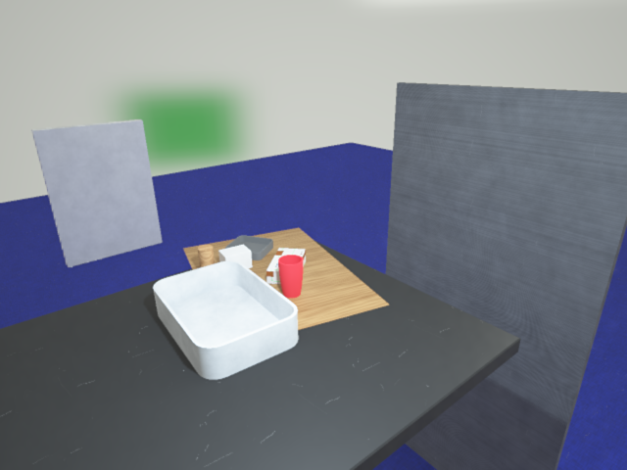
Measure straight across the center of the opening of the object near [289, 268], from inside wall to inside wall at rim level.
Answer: 4cm
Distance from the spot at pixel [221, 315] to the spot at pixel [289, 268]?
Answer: 15cm
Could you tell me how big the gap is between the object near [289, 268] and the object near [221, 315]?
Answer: 4cm
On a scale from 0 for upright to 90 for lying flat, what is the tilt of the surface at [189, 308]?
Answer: 90 degrees
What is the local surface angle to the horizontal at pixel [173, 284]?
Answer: 90 degrees
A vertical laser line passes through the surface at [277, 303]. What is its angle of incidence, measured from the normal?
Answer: 90 degrees
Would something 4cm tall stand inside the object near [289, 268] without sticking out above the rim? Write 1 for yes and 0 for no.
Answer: 1
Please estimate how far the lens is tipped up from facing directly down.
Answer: 67 degrees
